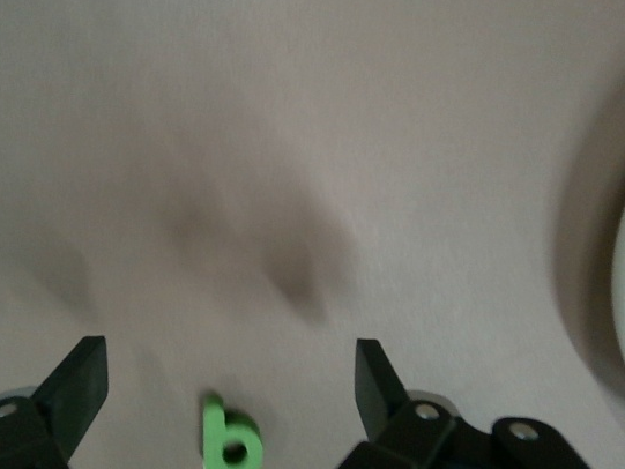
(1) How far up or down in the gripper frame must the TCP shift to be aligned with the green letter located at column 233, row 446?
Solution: The gripper should go 1.7 inches down.
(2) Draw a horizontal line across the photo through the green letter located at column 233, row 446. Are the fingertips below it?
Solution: No.
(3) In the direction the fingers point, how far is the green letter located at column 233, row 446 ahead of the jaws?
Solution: 0.7 inches along the approach axis.
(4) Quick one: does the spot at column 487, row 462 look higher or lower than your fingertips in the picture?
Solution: The spot at column 487, row 462 is lower in the picture.
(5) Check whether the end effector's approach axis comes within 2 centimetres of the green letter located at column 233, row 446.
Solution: No.
